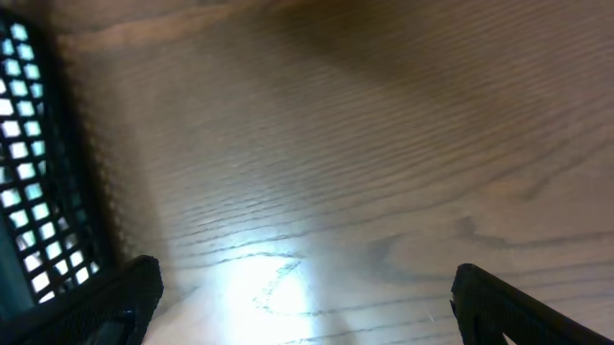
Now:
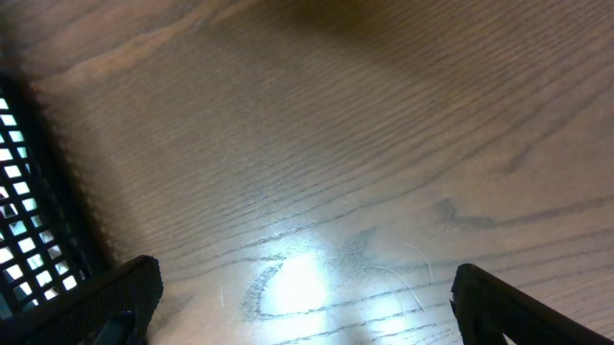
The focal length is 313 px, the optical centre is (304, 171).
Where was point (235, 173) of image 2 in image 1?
[268, 165]
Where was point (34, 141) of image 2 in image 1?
[53, 100]
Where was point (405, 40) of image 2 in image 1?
[455, 61]
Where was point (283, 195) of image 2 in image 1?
[313, 192]
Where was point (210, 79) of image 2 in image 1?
[259, 65]
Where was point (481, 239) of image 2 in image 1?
[493, 258]
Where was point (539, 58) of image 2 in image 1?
[570, 98]
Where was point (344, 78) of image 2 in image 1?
[393, 87]
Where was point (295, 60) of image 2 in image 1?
[348, 62]
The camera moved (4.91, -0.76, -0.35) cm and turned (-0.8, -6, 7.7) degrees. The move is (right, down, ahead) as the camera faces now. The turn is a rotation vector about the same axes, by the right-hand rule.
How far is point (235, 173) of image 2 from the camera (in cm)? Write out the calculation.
In image 1: (268, 165)
Lens distortion: small
With the camera's turn undone = (268, 165) rotated by (0.8, 6, -7.7) degrees = (300, 163)
Parallax in x = 300 - 235 = 65 px
Pixels from centre = 300 - 304 = -4 px
Depth = (focal length × move right - pixels from centre × move ahead) / parallax = (313 × 4.91 - (-4) × (-0.35)) / 65 = (1536.83 - 1.4) / 65 = 1535.43 / 65 = 23.6 cm
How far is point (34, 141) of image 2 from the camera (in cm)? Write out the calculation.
In image 1: (53, 100)
Lens distortion: small
With the camera's turn undone = (53, 100) rotated by (0.8, 6, -7.7) degrees = (96, 131)
Parallax in x = 96 - 34 = 62 px
Pixels from centre = 96 - 304 = -208 px
Depth = (focal length × move right - pixels from centre × move ahead) / parallax = (313 × 4.91 - (-208) × (-0.35)) / 62 = (1536.83 - 72.8) / 62 = 1464.03 / 62 = 23.6 cm
